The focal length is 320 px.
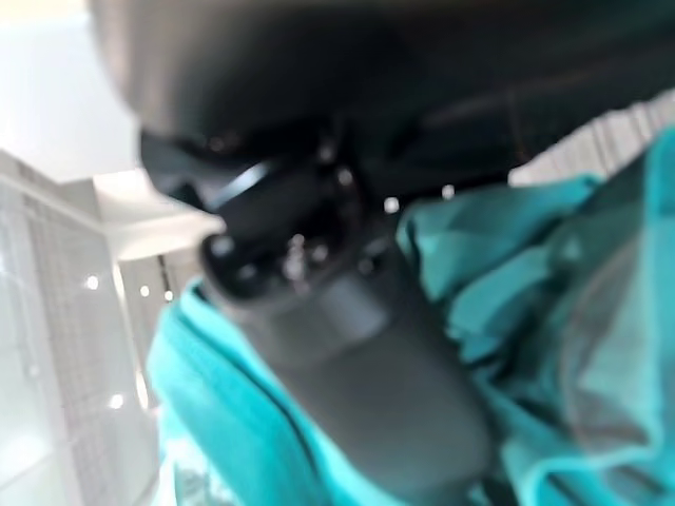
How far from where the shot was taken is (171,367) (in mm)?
98

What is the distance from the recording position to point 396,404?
6.4 centimetres

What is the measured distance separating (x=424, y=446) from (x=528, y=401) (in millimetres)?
27

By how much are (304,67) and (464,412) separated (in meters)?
0.070

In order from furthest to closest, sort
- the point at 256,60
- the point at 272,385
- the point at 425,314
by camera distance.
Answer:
1. the point at 272,385
2. the point at 425,314
3. the point at 256,60

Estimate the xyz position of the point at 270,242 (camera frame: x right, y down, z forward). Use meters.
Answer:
(-0.013, -0.004, 0.064)

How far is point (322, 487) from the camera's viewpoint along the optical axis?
3.59 inches

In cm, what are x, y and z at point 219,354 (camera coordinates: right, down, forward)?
(-3.5, 2.8, 9.6)

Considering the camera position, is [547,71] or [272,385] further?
[272,385]

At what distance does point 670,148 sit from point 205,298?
0.119m

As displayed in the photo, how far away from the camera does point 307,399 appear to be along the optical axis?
66 millimetres

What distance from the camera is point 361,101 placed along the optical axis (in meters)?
0.052

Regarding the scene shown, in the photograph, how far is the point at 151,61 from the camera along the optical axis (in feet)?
0.137

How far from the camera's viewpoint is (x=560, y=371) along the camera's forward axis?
0.069 metres

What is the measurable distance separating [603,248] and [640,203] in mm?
10

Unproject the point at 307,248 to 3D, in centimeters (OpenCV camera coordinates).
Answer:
(-0.6, -0.3, 6.2)

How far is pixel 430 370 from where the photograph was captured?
0.208ft

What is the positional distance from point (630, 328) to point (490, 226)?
0.115 ft

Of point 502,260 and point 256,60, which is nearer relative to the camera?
point 256,60

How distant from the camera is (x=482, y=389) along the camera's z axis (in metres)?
0.078

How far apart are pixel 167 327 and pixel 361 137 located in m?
0.085

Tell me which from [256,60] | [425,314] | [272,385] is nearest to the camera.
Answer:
[256,60]

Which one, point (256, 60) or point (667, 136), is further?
point (667, 136)
